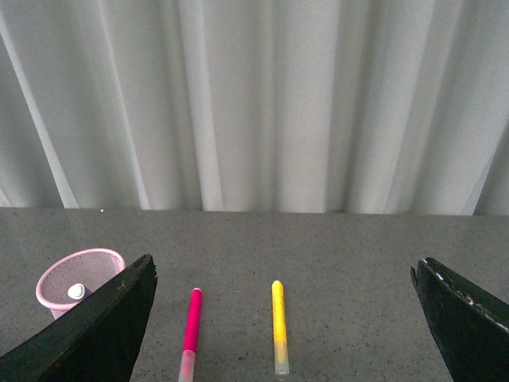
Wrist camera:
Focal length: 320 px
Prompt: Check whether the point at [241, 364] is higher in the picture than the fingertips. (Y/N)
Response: N.

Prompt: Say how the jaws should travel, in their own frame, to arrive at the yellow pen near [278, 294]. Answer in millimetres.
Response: Move the gripper 25 mm to the right, 272 mm down and 236 mm forward.

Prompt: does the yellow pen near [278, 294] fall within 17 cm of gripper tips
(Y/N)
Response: N

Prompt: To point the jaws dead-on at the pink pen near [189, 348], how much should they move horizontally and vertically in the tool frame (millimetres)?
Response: Aligning the claw with the pink pen near [189, 348] in the gripper's own frame takes 86 mm to the left and 276 mm down.

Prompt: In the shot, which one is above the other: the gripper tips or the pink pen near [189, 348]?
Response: The gripper tips appear above the pink pen near [189, 348] in the shot.

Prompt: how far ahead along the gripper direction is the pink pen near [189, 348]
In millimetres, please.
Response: Estimated 157 mm.

